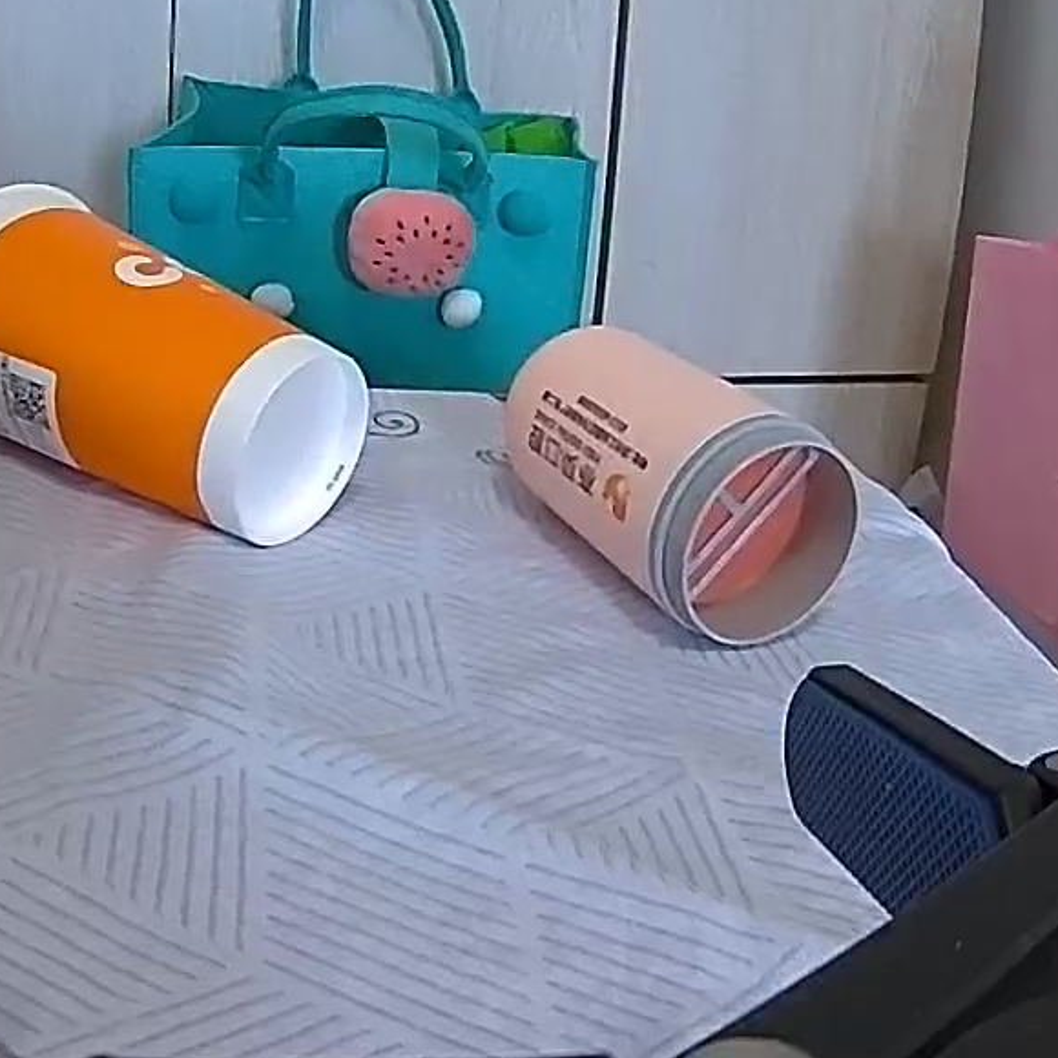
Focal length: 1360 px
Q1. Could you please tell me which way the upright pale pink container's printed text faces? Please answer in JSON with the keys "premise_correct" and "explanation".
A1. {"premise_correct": false, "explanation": "The pale pink container is not upright; it is lying on its side, with its printed text facing the camera."}

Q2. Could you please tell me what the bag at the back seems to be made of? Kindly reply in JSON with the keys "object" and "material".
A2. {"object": "bag", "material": "felt"}

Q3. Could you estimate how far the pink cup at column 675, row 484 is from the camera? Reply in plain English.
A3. Depth: 33.6 cm.

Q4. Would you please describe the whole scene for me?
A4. Two cylindrical containers, one orange and white and one pale pink, lie on their sides on a light cloth with a line pattern. Behind them stands a teal bag with a watermelon-like decoration, in front of pale wood-look panels. Part of a dark gripper reaches in from the lower right.

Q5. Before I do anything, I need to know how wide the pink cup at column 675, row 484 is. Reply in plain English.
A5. Best guess: 5.8 cm.

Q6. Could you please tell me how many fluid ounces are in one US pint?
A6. One US pint contains 16 US fluid ounces.

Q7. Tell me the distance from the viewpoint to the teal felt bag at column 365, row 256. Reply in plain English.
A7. Close to 83.8 cm.

